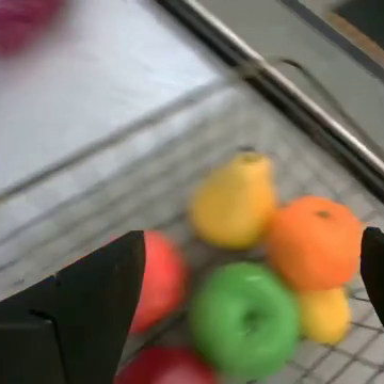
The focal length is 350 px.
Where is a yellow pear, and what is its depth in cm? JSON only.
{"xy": [235, 200], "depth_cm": 26.0}
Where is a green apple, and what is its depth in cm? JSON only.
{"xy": [242, 313], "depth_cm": 23.3}
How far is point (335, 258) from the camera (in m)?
0.242
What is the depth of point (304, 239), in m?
0.242
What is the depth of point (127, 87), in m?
0.368
